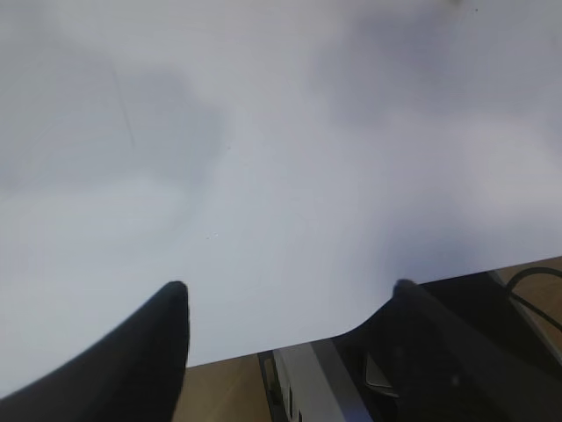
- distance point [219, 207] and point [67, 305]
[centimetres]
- 10.6 cm.
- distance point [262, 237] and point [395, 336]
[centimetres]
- 16.2 cm.
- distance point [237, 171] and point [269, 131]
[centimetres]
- 3.1 cm.
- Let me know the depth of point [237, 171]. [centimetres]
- 26.0 cm.
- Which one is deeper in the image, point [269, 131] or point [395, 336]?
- Point [269, 131].
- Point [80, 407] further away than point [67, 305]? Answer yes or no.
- No.
